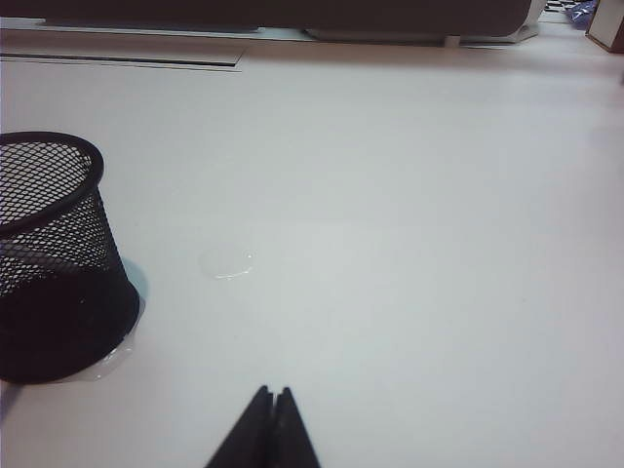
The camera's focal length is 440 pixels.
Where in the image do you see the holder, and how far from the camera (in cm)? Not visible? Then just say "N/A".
(54, 264), 20.6 centimeters
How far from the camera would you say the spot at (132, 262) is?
30.2 centimeters
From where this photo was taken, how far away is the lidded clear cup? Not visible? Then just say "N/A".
N/A
